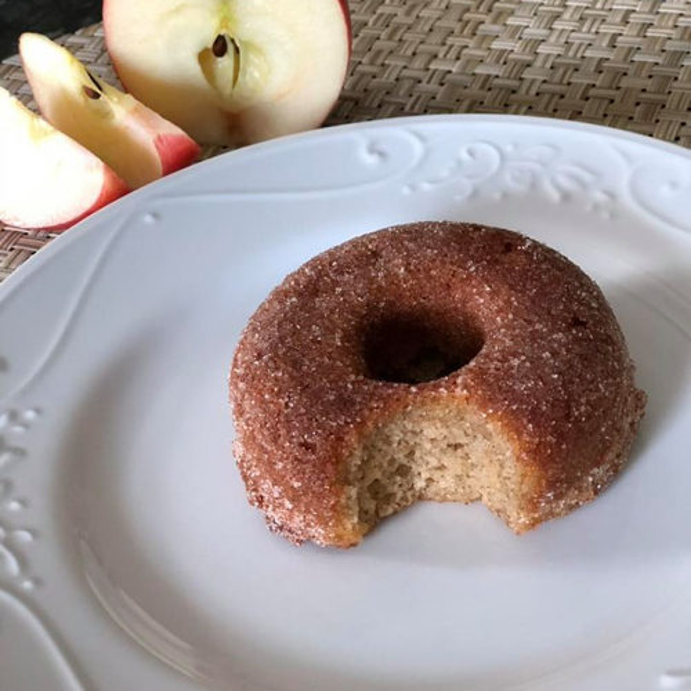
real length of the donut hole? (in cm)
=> ~2.5 cm
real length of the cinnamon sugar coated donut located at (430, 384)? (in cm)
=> ~7.9 cm
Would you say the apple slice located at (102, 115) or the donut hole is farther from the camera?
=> the apple slice
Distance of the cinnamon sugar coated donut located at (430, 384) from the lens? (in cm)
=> ~32.2 cm
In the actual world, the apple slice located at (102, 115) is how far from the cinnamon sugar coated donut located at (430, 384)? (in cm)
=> ~13.8 cm
